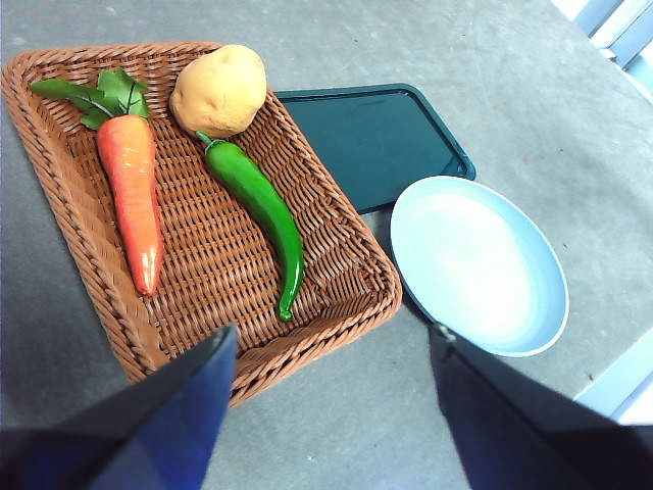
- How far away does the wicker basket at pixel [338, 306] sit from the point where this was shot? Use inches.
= 14.2
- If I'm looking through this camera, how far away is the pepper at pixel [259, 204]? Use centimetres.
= 36.9
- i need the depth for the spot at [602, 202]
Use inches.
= 24.6
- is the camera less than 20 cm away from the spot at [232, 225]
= no
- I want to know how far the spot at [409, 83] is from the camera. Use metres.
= 0.609
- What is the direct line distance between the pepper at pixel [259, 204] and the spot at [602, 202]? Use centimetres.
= 49.1
